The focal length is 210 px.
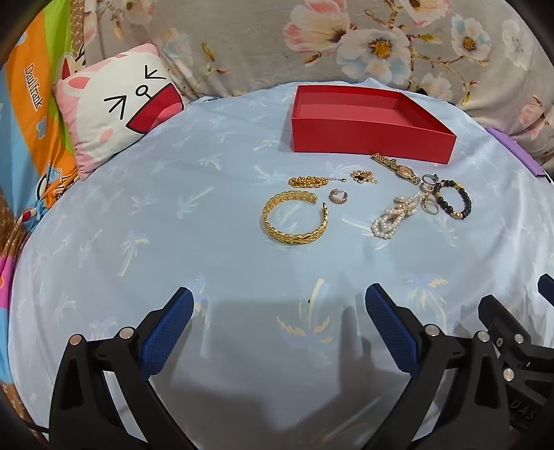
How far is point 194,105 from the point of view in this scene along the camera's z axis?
467 mm

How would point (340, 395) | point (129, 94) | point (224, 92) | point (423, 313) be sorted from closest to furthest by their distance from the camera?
point (340, 395) → point (423, 313) → point (129, 94) → point (224, 92)

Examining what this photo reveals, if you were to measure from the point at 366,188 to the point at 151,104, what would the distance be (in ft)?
1.75

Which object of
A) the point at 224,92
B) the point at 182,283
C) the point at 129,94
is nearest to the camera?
the point at 182,283

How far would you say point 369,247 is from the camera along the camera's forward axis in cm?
15.5

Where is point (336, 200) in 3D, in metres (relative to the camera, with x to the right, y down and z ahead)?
(0.055, -0.022, 0.193)

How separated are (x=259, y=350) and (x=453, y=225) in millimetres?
205

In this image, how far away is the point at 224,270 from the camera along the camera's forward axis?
154mm

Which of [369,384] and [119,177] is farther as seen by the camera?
[119,177]

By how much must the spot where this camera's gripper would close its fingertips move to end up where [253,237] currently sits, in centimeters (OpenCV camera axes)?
(-1.9, -2.4, 4.4)

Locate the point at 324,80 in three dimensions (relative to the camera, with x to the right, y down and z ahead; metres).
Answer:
(0.137, -0.416, 0.500)

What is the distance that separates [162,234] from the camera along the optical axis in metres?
0.19

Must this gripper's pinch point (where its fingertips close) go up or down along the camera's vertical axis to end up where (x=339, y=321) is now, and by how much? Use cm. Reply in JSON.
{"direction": "down", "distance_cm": 2.6}

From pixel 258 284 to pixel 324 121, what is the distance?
0.20 metres

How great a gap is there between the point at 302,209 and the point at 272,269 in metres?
0.07

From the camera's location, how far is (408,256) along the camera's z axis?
144mm

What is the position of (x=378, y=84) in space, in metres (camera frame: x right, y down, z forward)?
(0.273, -0.377, 0.432)

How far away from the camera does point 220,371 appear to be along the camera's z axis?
0.338 feet

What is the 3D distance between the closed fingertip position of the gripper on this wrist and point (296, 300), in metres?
0.02

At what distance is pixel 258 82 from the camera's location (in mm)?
523

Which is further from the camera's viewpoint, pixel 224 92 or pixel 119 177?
pixel 224 92

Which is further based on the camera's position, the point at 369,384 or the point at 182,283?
the point at 182,283

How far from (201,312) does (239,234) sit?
0.07 m

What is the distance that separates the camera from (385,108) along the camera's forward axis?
0.39 meters

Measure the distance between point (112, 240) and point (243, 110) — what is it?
372 mm

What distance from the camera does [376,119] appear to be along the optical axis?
0.35 m

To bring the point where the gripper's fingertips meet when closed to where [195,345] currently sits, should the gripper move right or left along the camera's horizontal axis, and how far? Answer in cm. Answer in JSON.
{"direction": "left", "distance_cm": 5.3}
